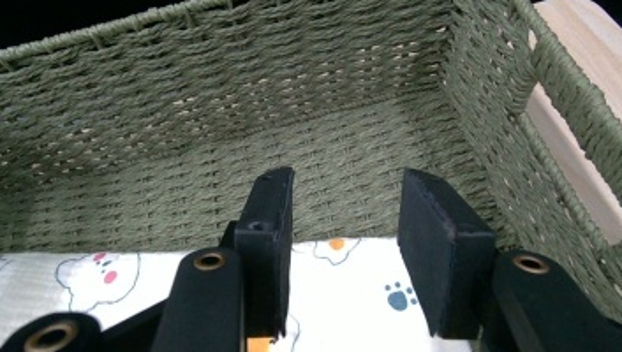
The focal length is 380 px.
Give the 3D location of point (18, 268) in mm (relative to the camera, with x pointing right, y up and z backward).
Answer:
(-184, -58, -239)

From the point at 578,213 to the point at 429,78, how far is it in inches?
6.05

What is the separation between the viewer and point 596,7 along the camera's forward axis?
0.340 meters

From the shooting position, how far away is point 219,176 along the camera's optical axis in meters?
0.287

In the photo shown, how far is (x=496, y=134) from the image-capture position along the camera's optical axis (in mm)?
236

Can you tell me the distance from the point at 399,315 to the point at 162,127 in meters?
0.201

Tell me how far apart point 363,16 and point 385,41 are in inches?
1.11

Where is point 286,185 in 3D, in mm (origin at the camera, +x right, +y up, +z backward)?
(-6, -2, -93)

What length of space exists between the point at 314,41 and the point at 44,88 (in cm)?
16.7

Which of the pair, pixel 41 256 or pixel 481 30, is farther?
pixel 41 256

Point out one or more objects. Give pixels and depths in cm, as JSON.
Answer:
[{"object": "basket wall", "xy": [199, 92], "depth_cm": 25.7}]

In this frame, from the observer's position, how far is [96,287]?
0.229 meters

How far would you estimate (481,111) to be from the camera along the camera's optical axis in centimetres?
24.7

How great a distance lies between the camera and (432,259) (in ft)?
0.269

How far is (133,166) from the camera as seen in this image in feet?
0.984

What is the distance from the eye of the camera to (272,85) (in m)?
0.267

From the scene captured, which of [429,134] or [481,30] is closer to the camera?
[481,30]

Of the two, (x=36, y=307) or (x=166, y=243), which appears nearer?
(x=36, y=307)
